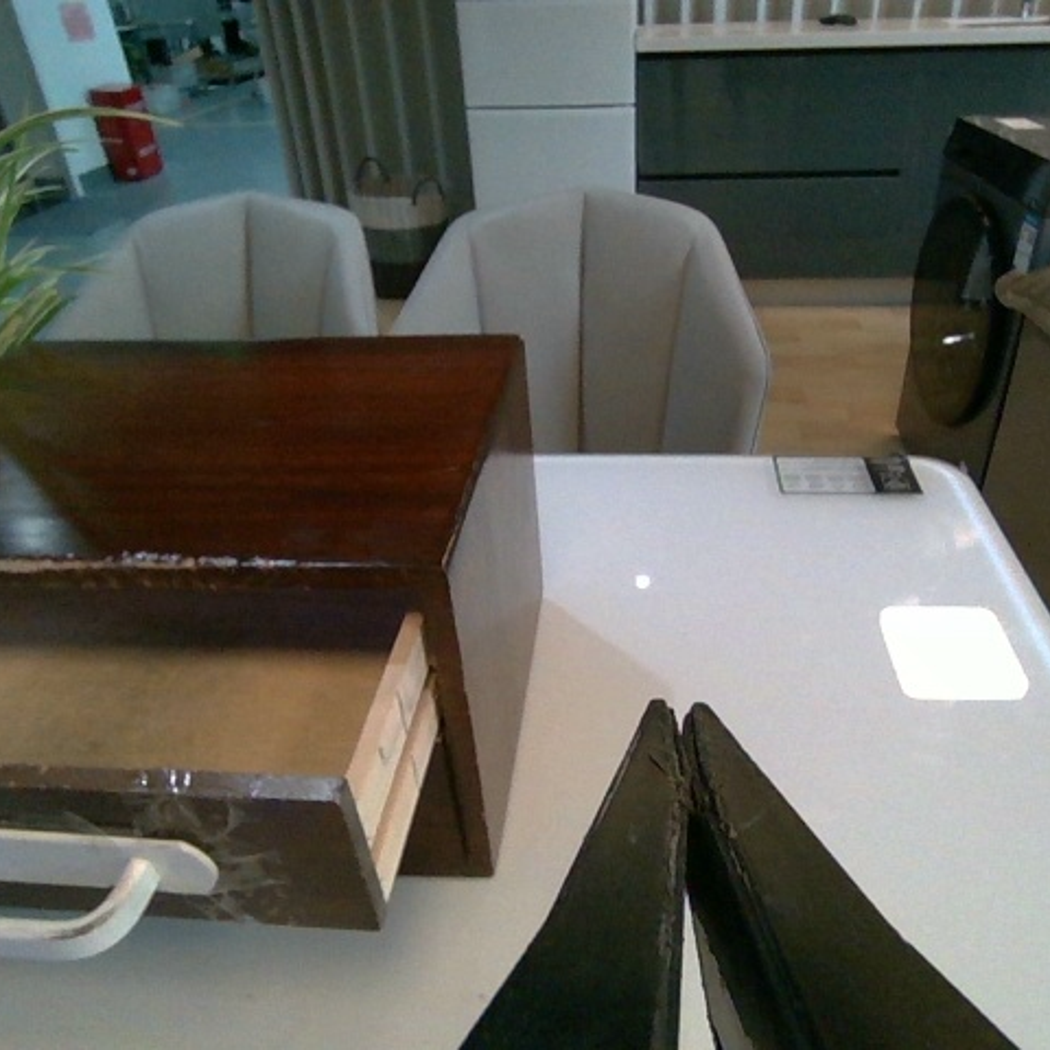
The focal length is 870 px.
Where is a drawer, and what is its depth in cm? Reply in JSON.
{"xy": [257, 727], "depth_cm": 40.2}
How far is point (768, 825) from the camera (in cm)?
7.7
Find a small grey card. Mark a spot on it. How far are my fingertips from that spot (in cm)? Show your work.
Where the fingertips would meet: at (672, 730), depth: about 10.0 cm
Small grey card: at (806, 475), depth: about 86.1 cm
Forward = object depth - fingertip depth = 86.1 - 10.0 = 76.1 cm
Right of the fingertips: about 19.2 cm
Down from the fingertips: about -8.1 cm
Straight-line distance = sqrt(forward^2 + right^2 + down^2) = sqrt(76.1^2 + 19.2^2 + (-8.1)^2) = 78.9 cm
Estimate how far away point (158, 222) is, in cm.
116.5
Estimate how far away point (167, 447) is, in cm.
45.2
